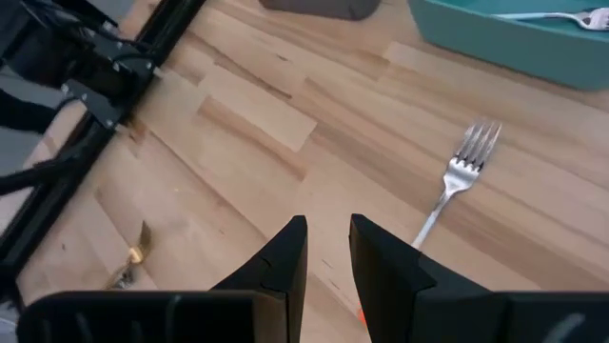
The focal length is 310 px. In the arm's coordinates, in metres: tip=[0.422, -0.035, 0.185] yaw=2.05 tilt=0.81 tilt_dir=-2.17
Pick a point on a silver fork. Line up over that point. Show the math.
Silver fork: pixel (468, 161)
Going straight down, the gripper lands at: (410, 258)
Gap right in the picture ~ 0.057 m
Gap up in the picture ~ 0.080 m
Picture right, in the arm's axes = (cos(yaw), sin(yaw)) = (cos(2.05), sin(2.05)) = (-0.461, 0.887)
Picture up, in the arm's axes = (-sin(yaw), cos(yaw)) = (-0.887, -0.461)
Move = gap right * picture right + gap up * picture up = 0.057 * (-0.461, 0.887) + 0.080 * (-0.887, -0.461) = (-0.097, 0.014) m
Goal = tip + move = (0.422, -0.035) + (-0.097, 0.014) = (0.325, -0.021) m
Length of the move = sqrt((-0.097)**2 + 0.014**2) = 0.098 m
Already lined up (within 0.02 m)? 0.098 >= 0.02, so no
